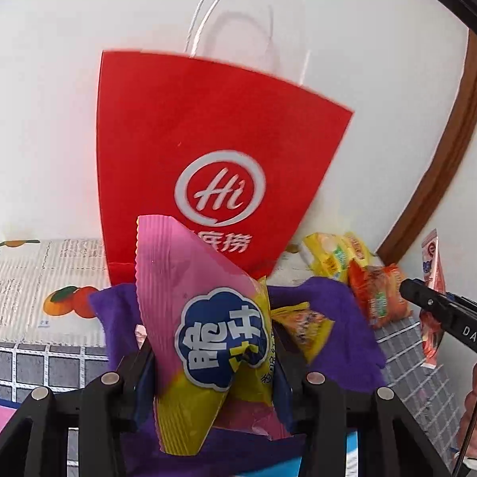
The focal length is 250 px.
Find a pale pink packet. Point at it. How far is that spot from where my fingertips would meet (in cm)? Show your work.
Where the fingertips would meet: pixel (210, 333), depth ≈ 13.1 cm
Pale pink packet: pixel (206, 318), depth ≈ 8.4 cm
Forward = object depth − fingertip depth = 8.4 − 13.1 = -4.7 cm
Right of the fingertips ≈ -0.1 cm
Down from the fingertips ≈ -1.8 cm
Total distance = √(forward² + right² + down²) = √((-4.7)² + (-0.1)² + (-1.8)²) = 5.0 cm
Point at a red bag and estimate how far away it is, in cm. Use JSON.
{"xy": [226, 149], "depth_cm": 18.6}
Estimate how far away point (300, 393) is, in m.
0.069
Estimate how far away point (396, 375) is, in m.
0.289
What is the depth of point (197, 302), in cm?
8.6
